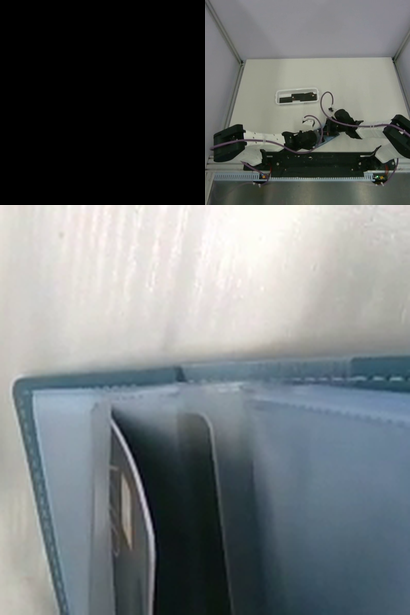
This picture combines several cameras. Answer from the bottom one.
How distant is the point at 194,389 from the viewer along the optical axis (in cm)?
14.3

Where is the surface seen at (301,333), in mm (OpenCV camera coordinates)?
(15, -11, 128)

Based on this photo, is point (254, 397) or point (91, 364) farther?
point (91, 364)

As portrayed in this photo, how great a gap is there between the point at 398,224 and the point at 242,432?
4.1 centimetres

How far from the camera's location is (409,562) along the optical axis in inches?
4.52

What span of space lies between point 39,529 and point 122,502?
49mm

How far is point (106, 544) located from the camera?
0.547 feet

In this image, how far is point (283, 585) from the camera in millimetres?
135

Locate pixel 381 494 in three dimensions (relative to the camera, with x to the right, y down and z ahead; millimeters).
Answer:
(25, 12, 116)

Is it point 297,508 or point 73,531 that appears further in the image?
point 73,531

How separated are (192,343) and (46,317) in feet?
0.147

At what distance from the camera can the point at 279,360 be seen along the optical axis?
13.2 centimetres

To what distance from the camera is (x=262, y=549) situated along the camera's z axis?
13.7 cm

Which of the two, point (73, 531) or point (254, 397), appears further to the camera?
point (73, 531)

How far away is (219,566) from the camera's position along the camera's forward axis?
0.477 ft

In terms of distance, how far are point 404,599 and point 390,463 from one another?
0.020m

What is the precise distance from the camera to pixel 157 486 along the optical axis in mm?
150

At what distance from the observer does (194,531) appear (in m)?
0.147

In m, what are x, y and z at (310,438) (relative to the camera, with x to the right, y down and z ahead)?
(0.016, 0.005, 0.124)
